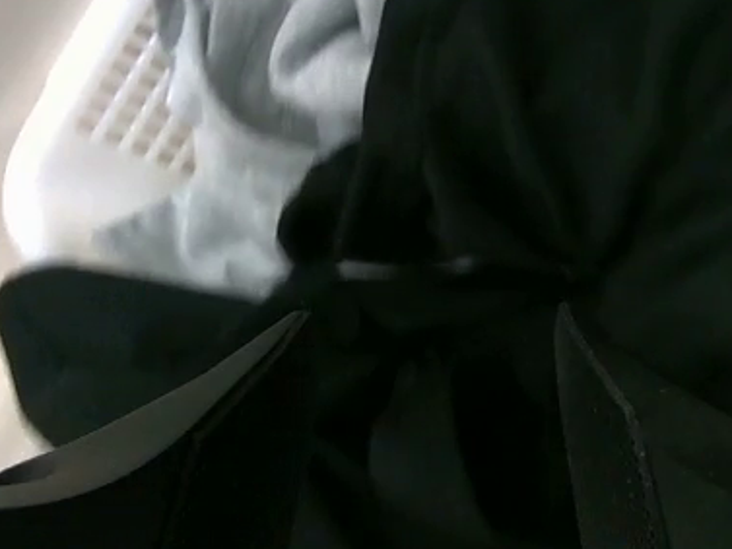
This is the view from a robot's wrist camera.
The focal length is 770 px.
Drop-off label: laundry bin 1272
Which is the far one, the surface at column 397, row 146 or the surface at column 204, row 84? Answer in a sentence.

For the surface at column 397, row 146 versus the surface at column 204, row 84, the deeper object is the surface at column 204, row 84.

Q: distance between the clothes @ column 709, row 101 and the surface at column 199, row 322, in inches? Answer in a sentence.

The clothes @ column 709, row 101 and the surface at column 199, row 322 sit about 8.7 in from each other.

Find the distance between the clothes @ column 709, row 101 and the camera. In inches, please. Answer in a sentence.

The range from the camera to the clothes @ column 709, row 101 is 6.8 in.

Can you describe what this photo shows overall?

A blurry close-up shows rumpled dark fabric filling most of the view, with a pale grey or light blue cloth at the upper left. Behind the pale cloth is part of a white basket-like container with slots in its side. Dark gripper fingers reach in from the lower corners.

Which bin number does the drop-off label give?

The label gives bin number 1272.

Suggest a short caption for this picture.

Gripper over a pile of laundry

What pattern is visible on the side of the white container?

A grid of small slots

Give me the depth of the surface at column 86, row 109. In inches, please. Answer in a sentence.

The z-distance from the camera to the surface at column 86, row 109 is 13.7 in.

